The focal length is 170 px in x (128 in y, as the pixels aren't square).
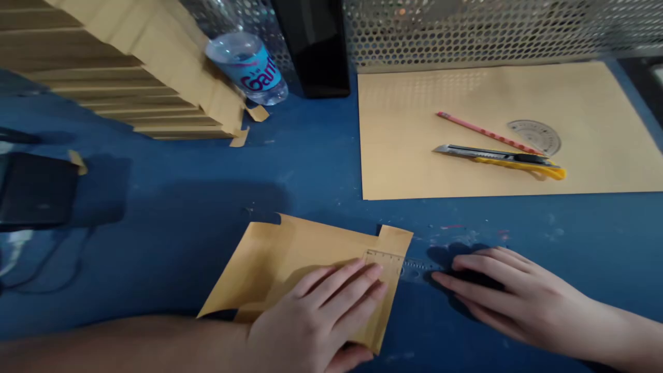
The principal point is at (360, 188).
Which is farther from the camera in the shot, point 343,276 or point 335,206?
point 335,206

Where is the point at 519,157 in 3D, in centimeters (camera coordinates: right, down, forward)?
(21.8, -5.7, 22.7)

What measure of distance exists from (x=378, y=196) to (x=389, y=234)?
67 mm

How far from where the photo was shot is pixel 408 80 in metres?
0.291

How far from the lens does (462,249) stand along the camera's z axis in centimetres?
21.0

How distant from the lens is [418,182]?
234 millimetres

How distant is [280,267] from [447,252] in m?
0.215

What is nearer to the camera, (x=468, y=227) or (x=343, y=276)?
(x=343, y=276)

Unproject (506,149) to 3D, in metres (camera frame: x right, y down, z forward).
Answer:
(0.216, -0.077, 0.244)

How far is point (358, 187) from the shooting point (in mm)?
238

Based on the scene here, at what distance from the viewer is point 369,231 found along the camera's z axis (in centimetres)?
22.0

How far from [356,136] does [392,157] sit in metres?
0.072

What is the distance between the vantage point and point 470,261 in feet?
0.568

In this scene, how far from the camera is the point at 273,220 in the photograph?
0.229 metres

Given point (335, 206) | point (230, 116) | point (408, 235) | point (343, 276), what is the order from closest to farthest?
1. point (343, 276)
2. point (408, 235)
3. point (335, 206)
4. point (230, 116)

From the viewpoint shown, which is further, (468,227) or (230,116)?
(230,116)

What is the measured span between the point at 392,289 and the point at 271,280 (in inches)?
5.94

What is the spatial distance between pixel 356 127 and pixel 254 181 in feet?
0.642

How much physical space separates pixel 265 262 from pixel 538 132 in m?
0.466

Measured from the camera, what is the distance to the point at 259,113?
0.923ft

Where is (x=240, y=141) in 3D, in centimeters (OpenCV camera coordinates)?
(-19.3, -10.1, 26.6)

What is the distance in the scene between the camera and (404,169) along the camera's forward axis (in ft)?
0.791

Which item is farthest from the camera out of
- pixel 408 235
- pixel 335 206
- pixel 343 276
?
pixel 335 206
